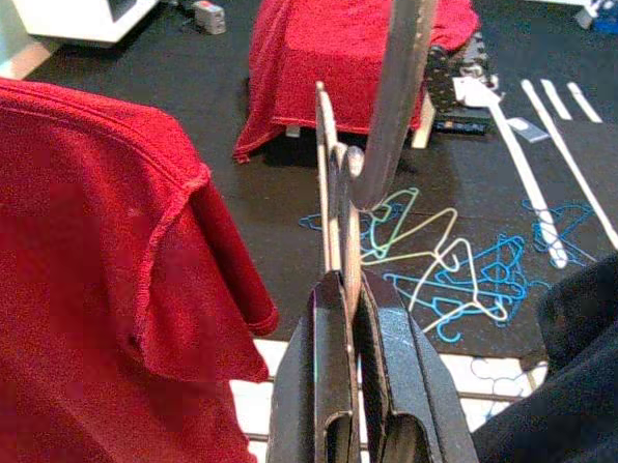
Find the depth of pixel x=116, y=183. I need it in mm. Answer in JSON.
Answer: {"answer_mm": 223}
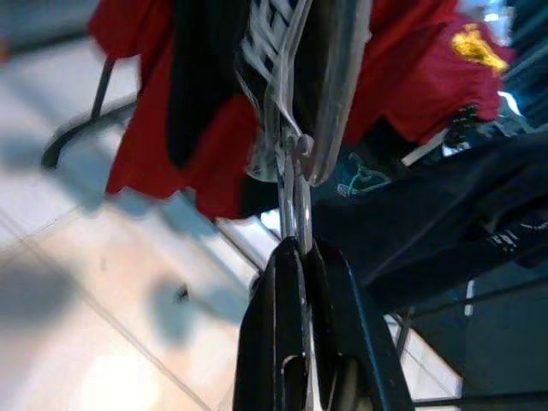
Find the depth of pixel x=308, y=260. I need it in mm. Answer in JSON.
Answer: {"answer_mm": 93}
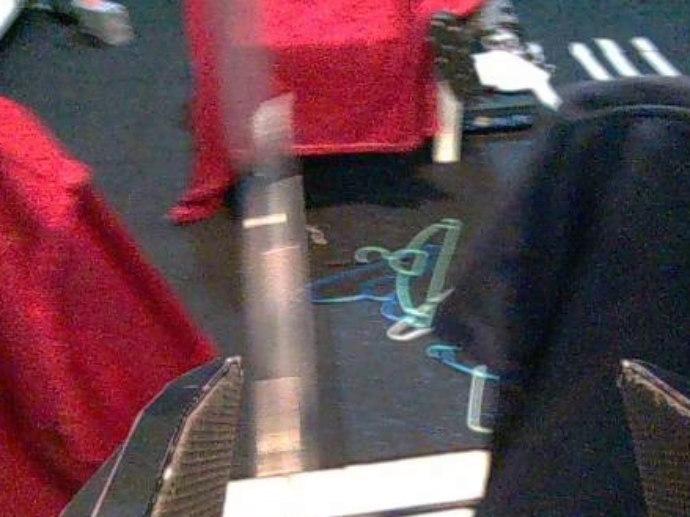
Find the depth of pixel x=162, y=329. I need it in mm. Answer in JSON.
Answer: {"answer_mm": 314}
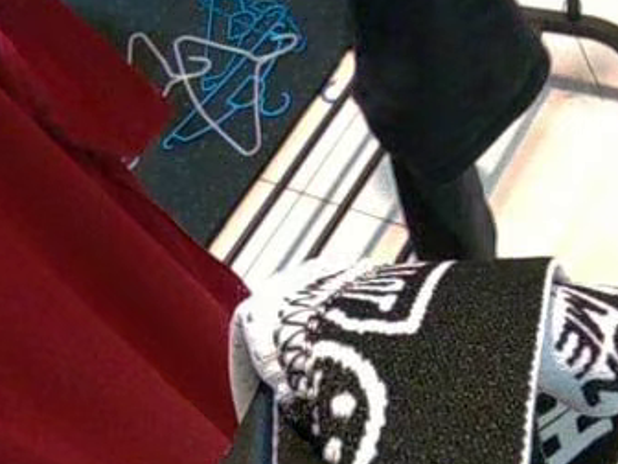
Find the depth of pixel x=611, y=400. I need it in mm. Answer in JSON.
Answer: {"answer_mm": 88}
